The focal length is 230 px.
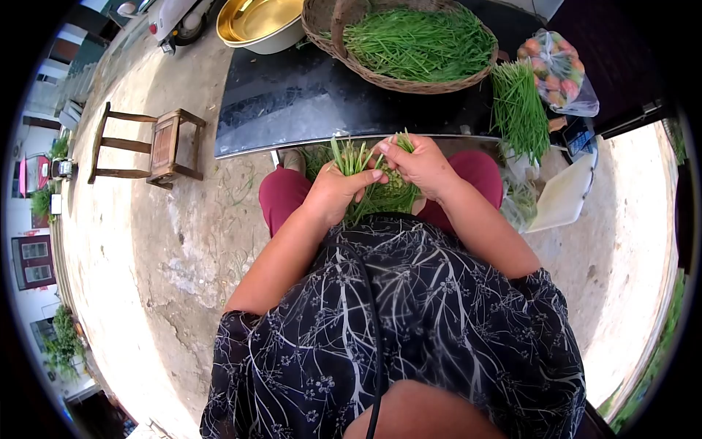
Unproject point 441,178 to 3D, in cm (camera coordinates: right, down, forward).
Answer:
(11.8, -4.9, 26.9)

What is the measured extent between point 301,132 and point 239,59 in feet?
1.31

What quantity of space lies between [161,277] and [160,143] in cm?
93.6

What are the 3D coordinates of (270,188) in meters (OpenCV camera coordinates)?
(-0.180, -0.064, 0.489)

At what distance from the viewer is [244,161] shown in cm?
102.0

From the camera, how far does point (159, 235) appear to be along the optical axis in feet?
3.67

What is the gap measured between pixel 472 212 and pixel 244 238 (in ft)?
3.44

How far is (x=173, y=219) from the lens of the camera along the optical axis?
3.592 feet

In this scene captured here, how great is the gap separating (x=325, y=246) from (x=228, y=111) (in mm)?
523

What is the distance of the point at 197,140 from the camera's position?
3.506 feet

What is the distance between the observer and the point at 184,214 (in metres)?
1.11

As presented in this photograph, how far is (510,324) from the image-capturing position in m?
0.16

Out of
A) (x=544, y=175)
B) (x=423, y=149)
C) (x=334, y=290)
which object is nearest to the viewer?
(x=334, y=290)

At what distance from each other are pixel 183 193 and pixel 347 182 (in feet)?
4.23

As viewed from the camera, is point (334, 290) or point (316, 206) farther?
point (316, 206)

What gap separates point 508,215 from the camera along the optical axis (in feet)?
2.49

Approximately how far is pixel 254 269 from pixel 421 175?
0.26 m

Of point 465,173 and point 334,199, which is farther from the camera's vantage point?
point 465,173

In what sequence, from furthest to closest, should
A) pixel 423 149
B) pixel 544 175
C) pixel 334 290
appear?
pixel 544 175 → pixel 423 149 → pixel 334 290

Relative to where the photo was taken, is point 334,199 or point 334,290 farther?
point 334,199

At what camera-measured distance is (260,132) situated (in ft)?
1.74

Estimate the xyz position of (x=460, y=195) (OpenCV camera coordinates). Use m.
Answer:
(0.144, -0.028, 0.269)

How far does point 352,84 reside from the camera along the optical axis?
49.4cm
